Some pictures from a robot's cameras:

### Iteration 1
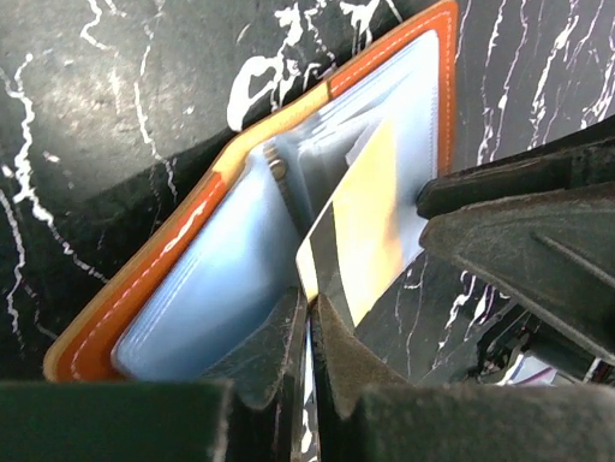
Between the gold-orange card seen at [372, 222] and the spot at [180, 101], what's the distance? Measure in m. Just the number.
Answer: 0.084
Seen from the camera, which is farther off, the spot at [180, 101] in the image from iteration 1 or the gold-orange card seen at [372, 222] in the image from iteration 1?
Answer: gold-orange card seen at [372, 222] in the image from iteration 1

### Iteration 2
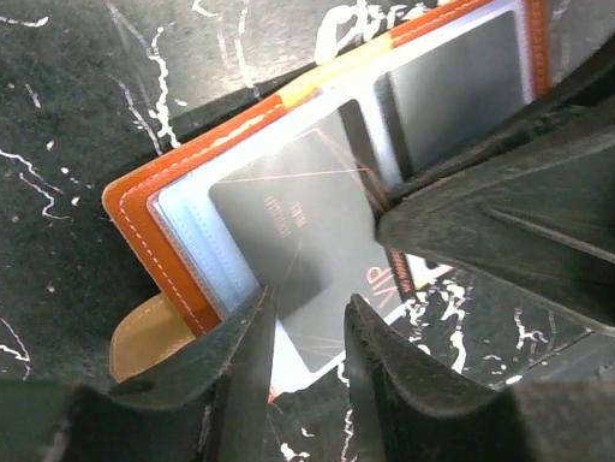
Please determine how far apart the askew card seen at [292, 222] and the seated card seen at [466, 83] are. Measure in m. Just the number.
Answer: 0.075
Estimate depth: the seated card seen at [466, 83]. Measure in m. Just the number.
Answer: 0.158
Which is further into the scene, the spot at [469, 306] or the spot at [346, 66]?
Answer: spot at [469, 306]
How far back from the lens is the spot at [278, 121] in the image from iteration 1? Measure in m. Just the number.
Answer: 0.129
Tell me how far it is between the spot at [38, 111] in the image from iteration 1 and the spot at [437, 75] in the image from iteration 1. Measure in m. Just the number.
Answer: 0.126

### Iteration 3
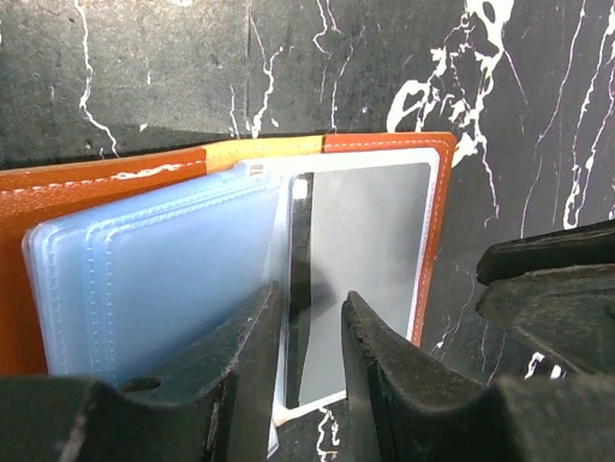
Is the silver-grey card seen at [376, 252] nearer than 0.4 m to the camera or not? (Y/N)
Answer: Y
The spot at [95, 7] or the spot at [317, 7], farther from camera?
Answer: spot at [317, 7]
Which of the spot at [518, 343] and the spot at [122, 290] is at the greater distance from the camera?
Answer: spot at [518, 343]

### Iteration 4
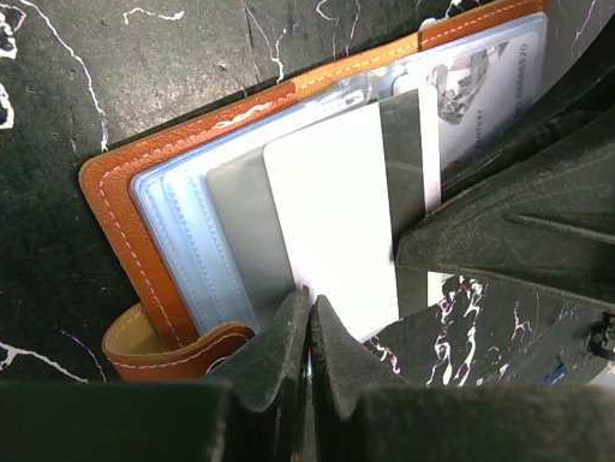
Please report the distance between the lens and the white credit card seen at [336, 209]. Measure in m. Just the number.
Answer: 0.137
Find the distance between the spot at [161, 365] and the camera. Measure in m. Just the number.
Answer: 0.106

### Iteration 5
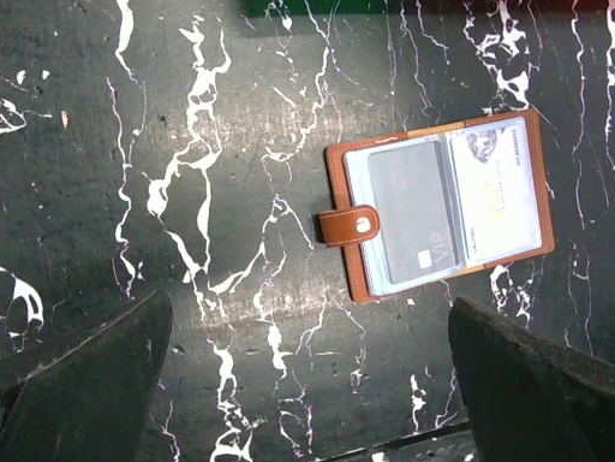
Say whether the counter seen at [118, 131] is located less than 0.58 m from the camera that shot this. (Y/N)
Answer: Y
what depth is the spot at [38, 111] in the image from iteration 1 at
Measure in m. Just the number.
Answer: 0.092

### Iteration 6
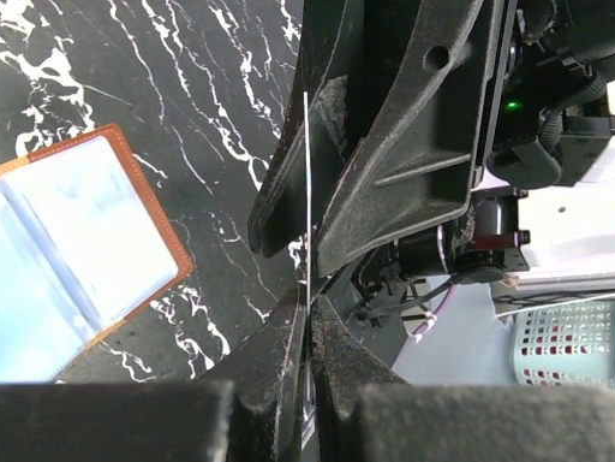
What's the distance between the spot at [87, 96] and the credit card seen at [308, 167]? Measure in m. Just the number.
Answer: 0.186
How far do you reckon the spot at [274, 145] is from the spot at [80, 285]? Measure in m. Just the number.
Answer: 0.209
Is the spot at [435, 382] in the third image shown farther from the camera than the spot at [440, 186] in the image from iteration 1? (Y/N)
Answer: N
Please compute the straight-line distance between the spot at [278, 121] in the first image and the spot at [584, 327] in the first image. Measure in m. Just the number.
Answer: 0.125
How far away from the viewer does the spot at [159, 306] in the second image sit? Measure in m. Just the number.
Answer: 0.147
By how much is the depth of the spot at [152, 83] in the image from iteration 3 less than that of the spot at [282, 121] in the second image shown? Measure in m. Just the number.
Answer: 0.026
